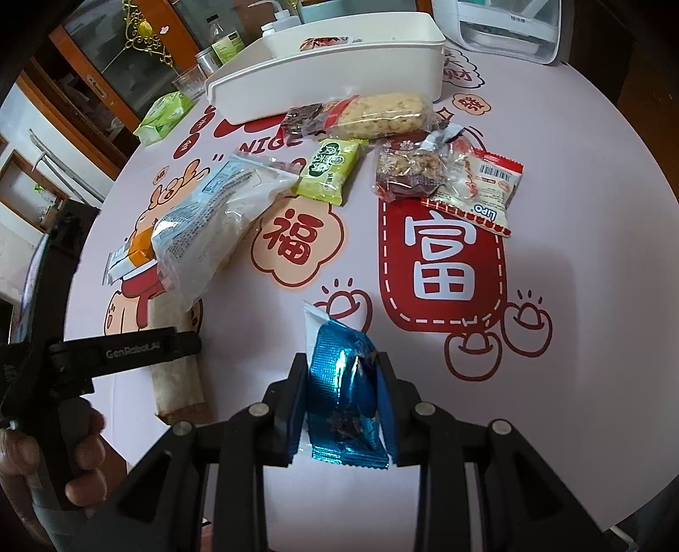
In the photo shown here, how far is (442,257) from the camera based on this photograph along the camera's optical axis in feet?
0.560

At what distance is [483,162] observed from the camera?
0.567 feet

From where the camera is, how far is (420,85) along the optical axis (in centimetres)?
20.7

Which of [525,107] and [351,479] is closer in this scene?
[351,479]

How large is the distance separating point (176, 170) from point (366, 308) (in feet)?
1.186

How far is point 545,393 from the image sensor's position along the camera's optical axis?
0.122m

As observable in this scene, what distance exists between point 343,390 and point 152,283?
0.255 m

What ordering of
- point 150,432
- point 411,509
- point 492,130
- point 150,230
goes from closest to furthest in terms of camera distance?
point 411,509
point 150,432
point 492,130
point 150,230

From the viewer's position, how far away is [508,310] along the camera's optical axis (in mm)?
147

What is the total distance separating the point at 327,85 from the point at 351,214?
0.179 metres

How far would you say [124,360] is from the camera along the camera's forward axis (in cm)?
9.0

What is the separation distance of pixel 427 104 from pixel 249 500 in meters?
0.277

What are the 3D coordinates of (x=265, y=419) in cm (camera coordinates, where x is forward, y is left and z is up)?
(7.0, 2.3, -3.9)

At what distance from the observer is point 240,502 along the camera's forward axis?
39 mm

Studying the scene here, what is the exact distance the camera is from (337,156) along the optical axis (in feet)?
0.669

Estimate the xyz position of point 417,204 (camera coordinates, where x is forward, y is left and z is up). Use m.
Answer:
(0.189, -0.060, 0.069)

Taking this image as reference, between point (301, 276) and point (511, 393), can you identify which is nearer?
point (511, 393)

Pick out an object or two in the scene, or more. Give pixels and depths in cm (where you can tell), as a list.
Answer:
- shiny blue foil snack packet [343,382]: 9.6 cm
- green tissue pack [163,116]: 38.3 cm
- green packet [329,171]: 19.9 cm
- white bin [331,63]
- white appliance [509,25]
- puffed-rice bar [377,114]: 19.2 cm
